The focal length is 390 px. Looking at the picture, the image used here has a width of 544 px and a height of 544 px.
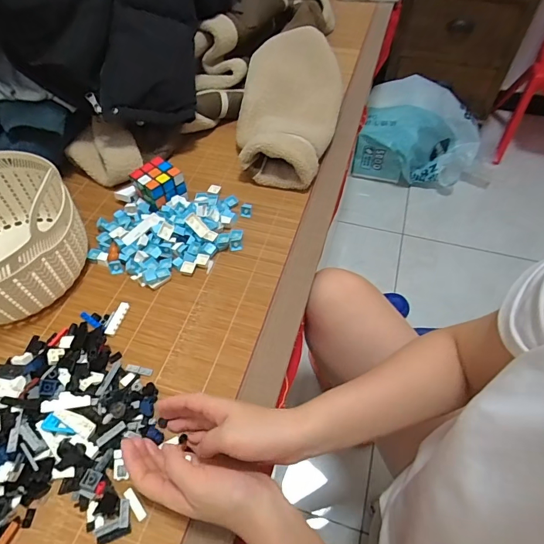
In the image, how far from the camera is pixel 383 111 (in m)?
1.324

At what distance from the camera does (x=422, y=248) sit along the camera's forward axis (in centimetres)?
121.4

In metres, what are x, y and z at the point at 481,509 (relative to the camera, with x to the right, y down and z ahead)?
(0.143, 0.162, 0.264)

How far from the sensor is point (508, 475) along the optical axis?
0.255 metres

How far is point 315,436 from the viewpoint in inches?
13.78

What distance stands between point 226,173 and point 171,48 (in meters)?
0.236

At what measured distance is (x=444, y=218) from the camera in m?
1.287

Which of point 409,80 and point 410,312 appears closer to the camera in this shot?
point 410,312

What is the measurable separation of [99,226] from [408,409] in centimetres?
51.4

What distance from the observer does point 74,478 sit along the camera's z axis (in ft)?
1.315

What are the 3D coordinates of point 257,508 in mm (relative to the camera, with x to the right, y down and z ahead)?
(-13, 198, 325)

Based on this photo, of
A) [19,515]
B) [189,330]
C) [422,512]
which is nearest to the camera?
[422,512]

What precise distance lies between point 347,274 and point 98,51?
520 mm

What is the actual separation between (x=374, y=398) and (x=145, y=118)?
56.7 cm

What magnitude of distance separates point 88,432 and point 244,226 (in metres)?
0.352

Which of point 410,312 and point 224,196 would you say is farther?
point 410,312

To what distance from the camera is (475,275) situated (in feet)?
3.740

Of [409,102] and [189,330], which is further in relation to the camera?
[409,102]

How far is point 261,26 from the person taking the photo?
0.858 metres

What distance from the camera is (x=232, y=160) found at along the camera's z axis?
0.723m

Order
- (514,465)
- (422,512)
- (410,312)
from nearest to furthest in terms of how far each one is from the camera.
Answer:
(514,465)
(422,512)
(410,312)

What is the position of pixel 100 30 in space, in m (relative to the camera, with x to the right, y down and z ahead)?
(-0.266, -0.375, 0.600)

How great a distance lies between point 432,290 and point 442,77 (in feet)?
2.682
